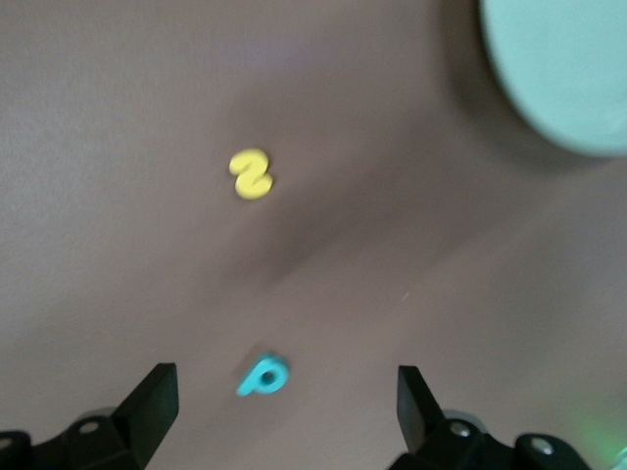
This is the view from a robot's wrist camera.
I'd like to know which is nearer the camera: the spot at pixel (374,78) or the spot at pixel (379,398). Answer: Depth-wise, of the spot at pixel (374,78) and the spot at pixel (379,398), the nearer is the spot at pixel (374,78).
Which has the larger depth value, the spot at pixel (126,144) or the spot at pixel (589,337)? Answer: Comparing how far the spot at pixel (126,144) and the spot at pixel (589,337) are from the camera, the farther is the spot at pixel (589,337).
Which one is farther, camera-wise: the spot at pixel (333,413) or the spot at pixel (234,272)? Answer: Comparing the spot at pixel (234,272) and the spot at pixel (333,413), the more distant object is the spot at pixel (333,413).
Does the spot at pixel (111,254) sit beyond the 110 millimeters mark from the camera? Yes or no? Answer: yes
